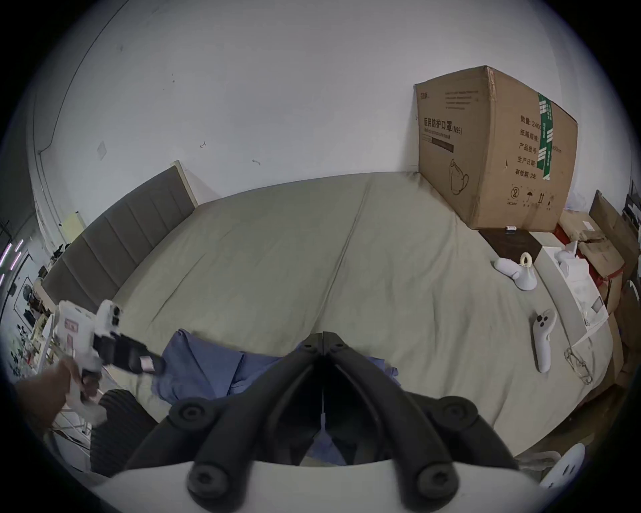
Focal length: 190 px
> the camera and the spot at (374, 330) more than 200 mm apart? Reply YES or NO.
YES
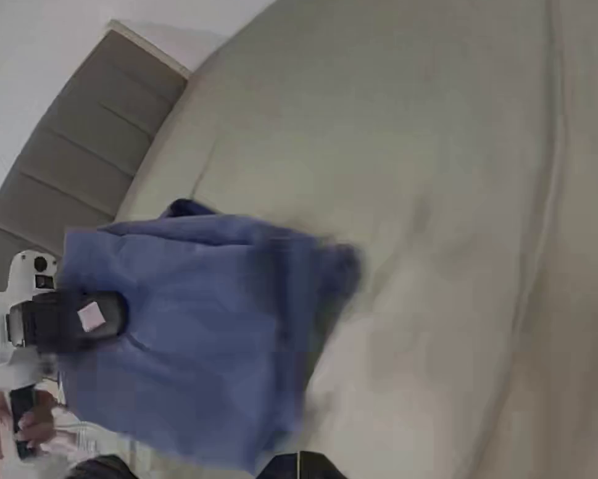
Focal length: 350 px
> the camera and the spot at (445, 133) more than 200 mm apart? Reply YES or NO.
YES
